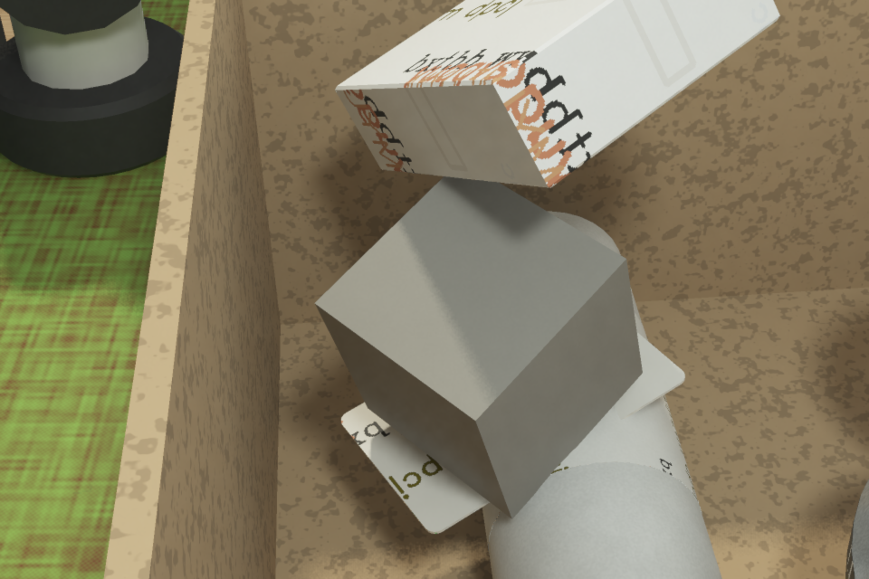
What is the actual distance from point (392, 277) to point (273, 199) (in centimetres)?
13.5

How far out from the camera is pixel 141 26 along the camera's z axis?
0.57m

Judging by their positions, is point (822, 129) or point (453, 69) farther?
point (822, 129)

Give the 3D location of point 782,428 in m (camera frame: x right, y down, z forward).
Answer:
(0.117, 0.047, 0.438)

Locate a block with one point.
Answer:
(487,335)

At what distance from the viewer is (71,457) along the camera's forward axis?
43.7 centimetres

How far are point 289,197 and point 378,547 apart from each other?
125 millimetres

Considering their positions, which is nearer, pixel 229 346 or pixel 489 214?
pixel 229 346

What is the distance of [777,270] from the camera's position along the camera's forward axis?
1.598 ft

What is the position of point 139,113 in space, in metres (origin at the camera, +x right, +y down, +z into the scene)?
(-0.125, -0.075, 0.555)

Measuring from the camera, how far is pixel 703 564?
0.33m

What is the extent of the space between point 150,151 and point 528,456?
0.30 metres

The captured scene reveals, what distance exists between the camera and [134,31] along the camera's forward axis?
0.56m

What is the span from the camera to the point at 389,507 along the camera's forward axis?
1.358 feet

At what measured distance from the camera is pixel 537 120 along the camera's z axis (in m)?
0.28

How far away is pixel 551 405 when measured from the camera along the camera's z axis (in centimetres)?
32.5

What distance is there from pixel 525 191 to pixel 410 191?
0.132 ft

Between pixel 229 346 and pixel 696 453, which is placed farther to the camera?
pixel 696 453
